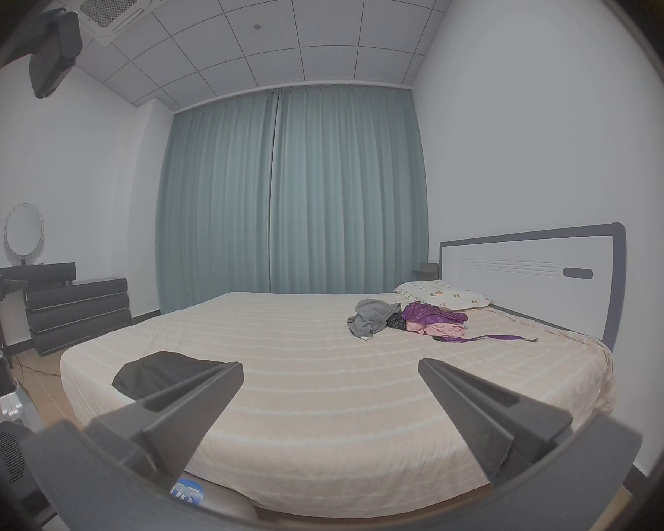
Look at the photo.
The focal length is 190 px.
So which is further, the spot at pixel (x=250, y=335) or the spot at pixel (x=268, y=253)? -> The spot at pixel (x=268, y=253).
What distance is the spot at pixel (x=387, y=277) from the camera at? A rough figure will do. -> 2.0 meters.
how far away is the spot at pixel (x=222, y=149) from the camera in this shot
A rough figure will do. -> 1.9 meters.
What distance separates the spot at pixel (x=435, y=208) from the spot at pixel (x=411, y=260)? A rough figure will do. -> 0.6 meters.
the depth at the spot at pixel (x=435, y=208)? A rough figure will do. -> 1.8 meters.
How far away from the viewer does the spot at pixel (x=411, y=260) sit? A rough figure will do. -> 2.0 meters.
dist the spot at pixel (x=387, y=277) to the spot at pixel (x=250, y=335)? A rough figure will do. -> 1.6 meters.
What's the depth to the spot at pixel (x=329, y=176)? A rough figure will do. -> 1.9 meters.
